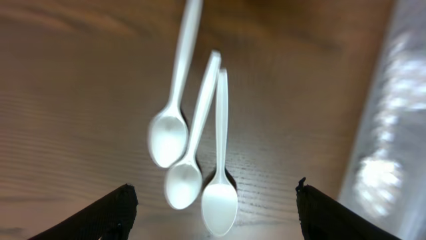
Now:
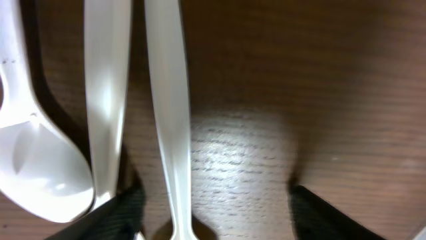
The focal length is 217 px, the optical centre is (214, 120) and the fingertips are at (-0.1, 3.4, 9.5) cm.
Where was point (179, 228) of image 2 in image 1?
[219, 171]
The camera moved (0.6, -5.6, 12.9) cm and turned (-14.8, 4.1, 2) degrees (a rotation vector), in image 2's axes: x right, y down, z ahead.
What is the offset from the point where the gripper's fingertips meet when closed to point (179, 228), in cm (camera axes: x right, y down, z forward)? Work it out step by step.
Match in image 1: (219, 171)
Lens distortion: small
Corrected for the turn = (219, 171) rotated by (14.8, -4.1, -2) degrees = (204, 114)
Shift in y = 114 - 228 = -114 px
Pixels from centre = 114 - 120 = -6 px
Depth = (focal length × move down - pixels from centre × move ahead) / shift = (217 × (-5.6) - (-6) × 12.9) / (-114) = (-1215.2 - (-77.4)) / (-114) = -1137.8 / (-114) = 10.0 cm
Right of the camera = (x - centre x) × depth / focal length = (179 - 214) × 10.0 / 217 = -1.6 cm
Down from the camera = (y - centre y) × depth / focal length = (228 - 120) × 10.0 / 217 = 5.0 cm
From the fingertips = (right, down, depth) - fingertips = (-1.6, 5.0, 10.0) - (-0.1, 3.4, 9.5) = (-1.5, 1.6, 0.5) cm
Is that point where the fingertips would close? maybe
